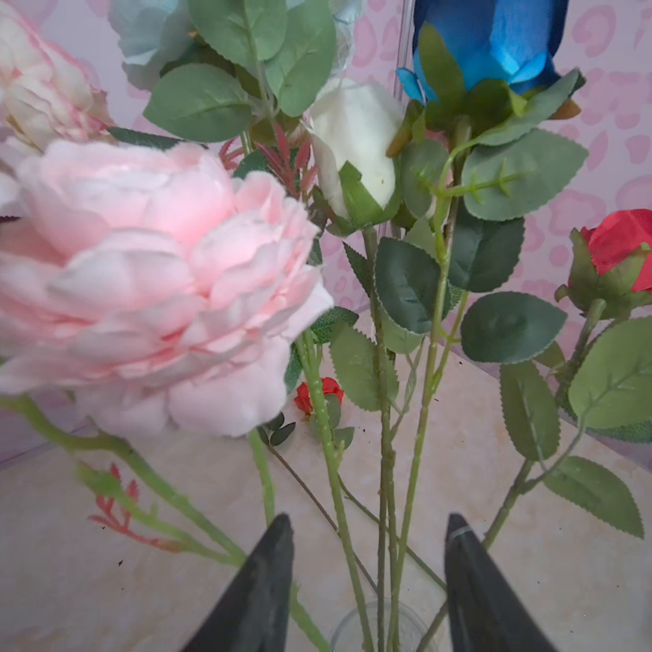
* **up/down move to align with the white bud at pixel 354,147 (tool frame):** 82mm up
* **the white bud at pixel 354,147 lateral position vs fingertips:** 3mm to the left
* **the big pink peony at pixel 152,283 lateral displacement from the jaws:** 37mm to the left
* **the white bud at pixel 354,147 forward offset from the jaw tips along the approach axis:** 106mm
